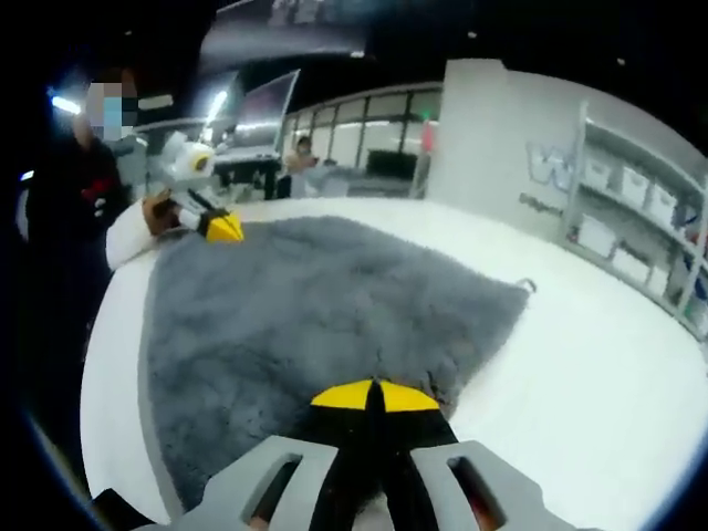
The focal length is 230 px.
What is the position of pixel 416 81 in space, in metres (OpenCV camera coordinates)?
(0.765, -3.148, 2.784)

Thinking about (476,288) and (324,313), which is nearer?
(324,313)

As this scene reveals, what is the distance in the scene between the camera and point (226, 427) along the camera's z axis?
0.068m

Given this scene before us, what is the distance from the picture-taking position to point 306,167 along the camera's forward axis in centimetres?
244.3

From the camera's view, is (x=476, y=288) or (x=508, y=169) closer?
(x=476, y=288)

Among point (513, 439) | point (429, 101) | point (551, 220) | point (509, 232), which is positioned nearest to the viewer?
point (513, 439)

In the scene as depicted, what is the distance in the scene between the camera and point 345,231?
292 millimetres

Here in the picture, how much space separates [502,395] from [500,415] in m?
0.019

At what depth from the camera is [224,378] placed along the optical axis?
0.090 meters

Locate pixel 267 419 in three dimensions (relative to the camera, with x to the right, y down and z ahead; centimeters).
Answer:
(-4.3, 6.1, 7.9)

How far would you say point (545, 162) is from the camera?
1.730m

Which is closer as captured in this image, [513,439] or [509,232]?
[513,439]

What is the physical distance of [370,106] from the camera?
144.21 inches

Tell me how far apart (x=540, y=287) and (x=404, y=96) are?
419.6 centimetres

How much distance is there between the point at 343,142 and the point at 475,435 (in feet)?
16.966

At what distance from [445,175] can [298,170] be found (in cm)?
175.0

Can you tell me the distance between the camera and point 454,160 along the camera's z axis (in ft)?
7.654

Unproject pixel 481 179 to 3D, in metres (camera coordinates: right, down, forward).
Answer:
(1.257, -1.071, 2.259)

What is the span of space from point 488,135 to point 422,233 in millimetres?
2450

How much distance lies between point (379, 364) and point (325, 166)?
102.31 inches

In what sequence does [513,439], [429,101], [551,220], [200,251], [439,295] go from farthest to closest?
1. [429,101]
2. [551,220]
3. [200,251]
4. [439,295]
5. [513,439]

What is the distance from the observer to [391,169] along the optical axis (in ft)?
11.182

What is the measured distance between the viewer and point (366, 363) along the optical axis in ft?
0.384
